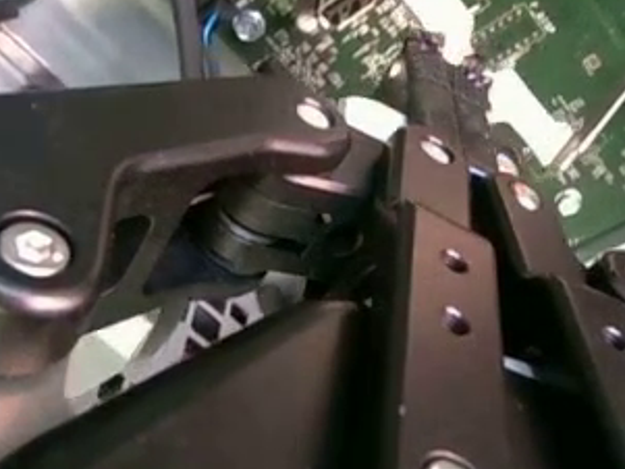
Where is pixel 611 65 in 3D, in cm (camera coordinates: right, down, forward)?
(7.5, -4.2, 20.0)

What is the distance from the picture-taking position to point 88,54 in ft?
0.746

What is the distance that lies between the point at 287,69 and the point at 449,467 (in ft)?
0.511

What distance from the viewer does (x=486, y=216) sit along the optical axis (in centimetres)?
12.0

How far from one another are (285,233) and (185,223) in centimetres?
1.3

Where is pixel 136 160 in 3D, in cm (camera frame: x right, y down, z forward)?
(-1.9, -0.8, 8.9)

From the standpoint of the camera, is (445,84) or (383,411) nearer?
(383,411)

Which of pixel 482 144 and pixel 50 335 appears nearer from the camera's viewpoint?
pixel 50 335

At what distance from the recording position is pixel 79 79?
233 mm

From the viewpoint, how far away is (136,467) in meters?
0.064

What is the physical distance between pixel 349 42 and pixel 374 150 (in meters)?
0.085

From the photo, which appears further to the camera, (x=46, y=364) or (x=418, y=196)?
(x=418, y=196)

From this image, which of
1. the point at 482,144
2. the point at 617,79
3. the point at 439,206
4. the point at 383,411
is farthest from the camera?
the point at 617,79

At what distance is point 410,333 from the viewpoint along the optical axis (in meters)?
0.079

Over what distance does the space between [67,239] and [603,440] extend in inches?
2.10

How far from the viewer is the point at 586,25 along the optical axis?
19.4cm

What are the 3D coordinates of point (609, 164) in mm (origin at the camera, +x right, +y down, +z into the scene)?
(81, -19, 220)

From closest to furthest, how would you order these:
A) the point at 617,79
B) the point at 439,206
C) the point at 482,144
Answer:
1. the point at 439,206
2. the point at 482,144
3. the point at 617,79

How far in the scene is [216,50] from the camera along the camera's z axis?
211 millimetres

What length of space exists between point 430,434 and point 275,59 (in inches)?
5.97

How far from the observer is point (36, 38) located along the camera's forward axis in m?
0.225

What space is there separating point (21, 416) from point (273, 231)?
0.148 ft

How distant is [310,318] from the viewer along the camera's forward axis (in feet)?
0.284
